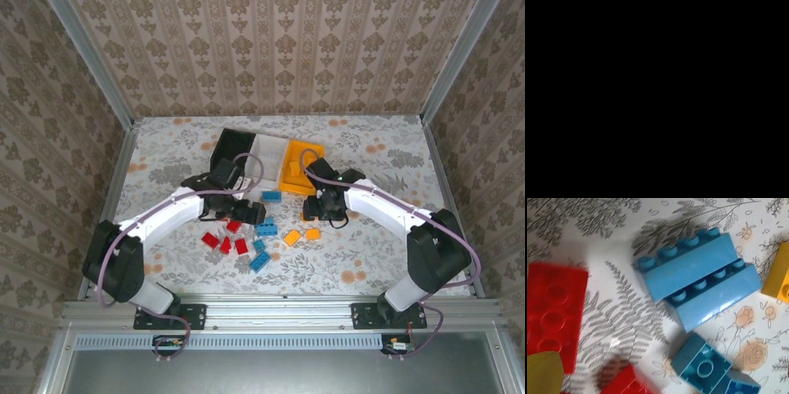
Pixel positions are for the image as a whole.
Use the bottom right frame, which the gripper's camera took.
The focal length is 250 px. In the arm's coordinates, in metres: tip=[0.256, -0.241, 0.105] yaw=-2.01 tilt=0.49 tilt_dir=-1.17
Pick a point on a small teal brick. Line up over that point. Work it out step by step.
Small teal brick: pixel (704, 364)
Spot straight below the gripper: (631, 307)
Gap right in the image ≈ 0.050 m
Gap up in the image ≈ -0.045 m
Image right, in the arm's axes = (cos(yaw), sin(yaw)) = (cos(-2.01), sin(-2.01)) = (-0.425, -0.905)
Image up, in the arm's axes = (-sin(yaw), cos(yaw)) = (0.905, -0.425)
Move = gap right * image right + gap up * image up = 0.050 * (-0.425, -0.905) + (-0.045) * (0.905, -0.425) = (-0.062, -0.026) m
Goal = tip + move = (0.256, -0.241) + (-0.062, -0.026) = (0.194, -0.267) m
Distance to move = sqrt((-0.062)^2 + (-0.026)^2) = 0.067 m
Lined up already (within 0.02 m)? 0.067 >= 0.02, so no
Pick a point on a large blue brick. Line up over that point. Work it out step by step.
Large blue brick: pixel (697, 277)
Spot straight below the gripper: (631, 307)
Gap right in the image ≈ 0.036 m
Gap up in the image ≈ 0.024 m
Image right, in the arm's axes = (cos(yaw), sin(yaw)) = (cos(-2.01), sin(-2.01)) = (-0.425, -0.905)
Image up, in the arm's axes = (-sin(yaw), cos(yaw)) = (0.905, -0.425)
Move = gap right * image right + gap up * image up = 0.036 * (-0.425, -0.905) + 0.024 * (0.905, -0.425) = (0.006, -0.043) m
Goal = tip + move = (0.256, -0.241) + (0.006, -0.043) = (0.262, -0.284) m
Distance to move = sqrt(0.006^2 + (-0.043)^2) = 0.043 m
Lined up already (within 0.02 m)? 0.043 >= 0.02, so no
